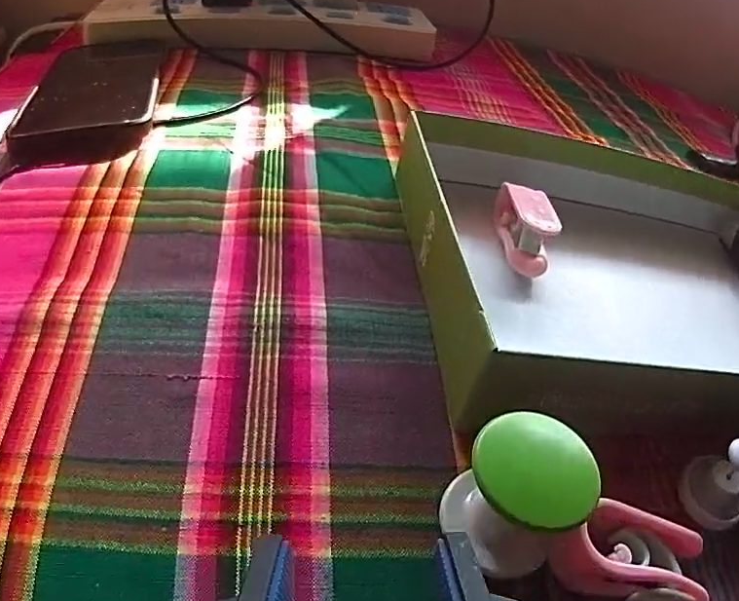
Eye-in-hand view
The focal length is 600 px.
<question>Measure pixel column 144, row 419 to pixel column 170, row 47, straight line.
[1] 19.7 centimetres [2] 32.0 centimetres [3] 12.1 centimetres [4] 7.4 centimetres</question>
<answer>[2] 32.0 centimetres</answer>
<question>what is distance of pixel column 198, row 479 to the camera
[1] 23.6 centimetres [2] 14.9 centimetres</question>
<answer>[2] 14.9 centimetres</answer>
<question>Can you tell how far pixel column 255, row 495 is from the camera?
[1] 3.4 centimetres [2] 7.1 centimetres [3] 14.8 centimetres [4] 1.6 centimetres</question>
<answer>[3] 14.8 centimetres</answer>
